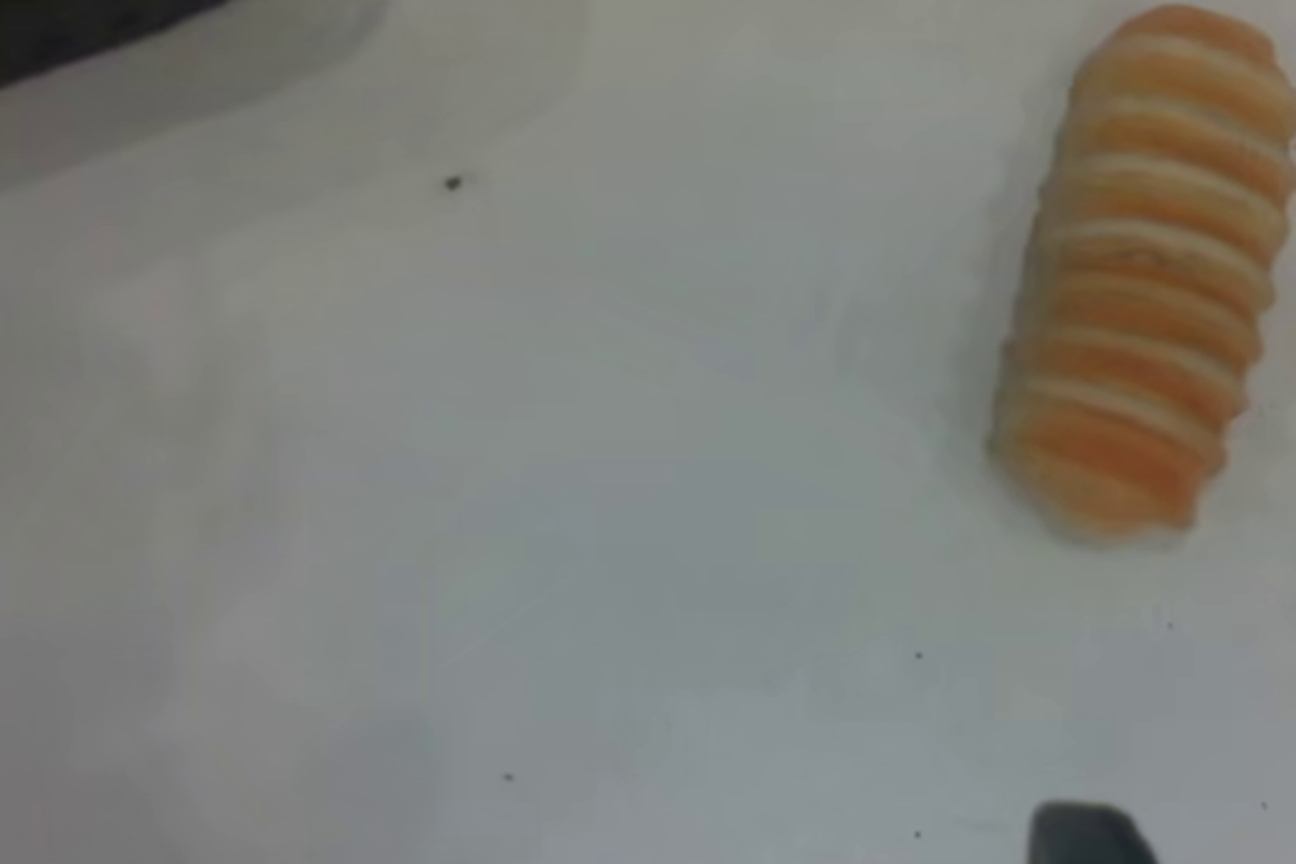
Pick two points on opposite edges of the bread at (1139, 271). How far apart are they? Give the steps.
Actual size ≈ 6.5 cm
Edge pixels: (1026, 246), (1273, 302)
Size in the image = √((1273 - 1026)² + (302 - 246)²) = 253 px
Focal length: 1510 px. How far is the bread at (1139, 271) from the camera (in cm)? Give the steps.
Distance from the camera = focal length · actual size / size in the image = 1510 · 6.5 / 253 = 38.8 cm
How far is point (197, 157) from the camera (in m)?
0.447
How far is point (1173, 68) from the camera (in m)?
0.399
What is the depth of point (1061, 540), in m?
0.406
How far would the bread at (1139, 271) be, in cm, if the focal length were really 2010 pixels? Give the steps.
Distance from the camera = focal length · actual size / size in the image = 2010 · 6.5 / 253 = 51.6 cm
